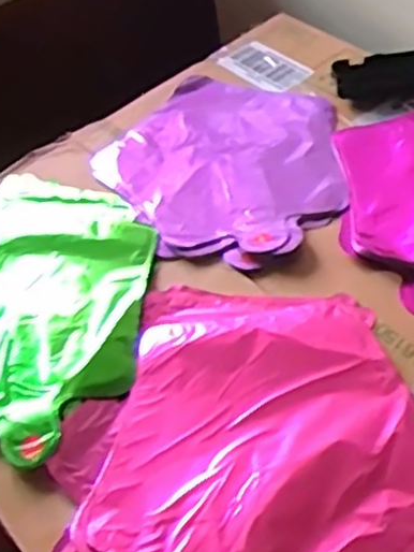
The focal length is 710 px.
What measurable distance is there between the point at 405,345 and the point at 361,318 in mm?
39

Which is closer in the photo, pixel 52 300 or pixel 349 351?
pixel 349 351

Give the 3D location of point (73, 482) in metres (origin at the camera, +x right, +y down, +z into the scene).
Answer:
(-0.090, 0.138, 0.512)

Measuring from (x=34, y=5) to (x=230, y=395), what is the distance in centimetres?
71.6

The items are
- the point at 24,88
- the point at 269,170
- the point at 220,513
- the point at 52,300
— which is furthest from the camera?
the point at 24,88

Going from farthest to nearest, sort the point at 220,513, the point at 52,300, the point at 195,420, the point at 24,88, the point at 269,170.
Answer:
the point at 24,88
the point at 269,170
the point at 52,300
the point at 195,420
the point at 220,513

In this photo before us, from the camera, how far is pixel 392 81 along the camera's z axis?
0.745m

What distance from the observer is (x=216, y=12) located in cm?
117.3

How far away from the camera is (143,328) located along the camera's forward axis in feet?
1.910

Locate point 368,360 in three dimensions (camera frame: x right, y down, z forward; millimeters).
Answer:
(120, 61, 537)

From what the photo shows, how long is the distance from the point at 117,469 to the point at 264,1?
90.7 cm

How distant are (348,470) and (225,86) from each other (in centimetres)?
46.6

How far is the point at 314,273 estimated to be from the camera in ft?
1.982

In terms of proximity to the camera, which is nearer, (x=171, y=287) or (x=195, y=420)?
(x=195, y=420)

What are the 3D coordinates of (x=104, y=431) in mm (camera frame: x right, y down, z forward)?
(-73, 109, 537)

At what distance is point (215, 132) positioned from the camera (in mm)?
729

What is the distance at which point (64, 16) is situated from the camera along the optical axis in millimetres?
990

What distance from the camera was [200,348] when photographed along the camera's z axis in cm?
56.5

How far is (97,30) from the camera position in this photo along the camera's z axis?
1029 millimetres

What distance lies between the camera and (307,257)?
2.009ft

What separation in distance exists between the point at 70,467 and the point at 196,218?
0.242 m

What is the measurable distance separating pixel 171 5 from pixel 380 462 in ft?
2.786
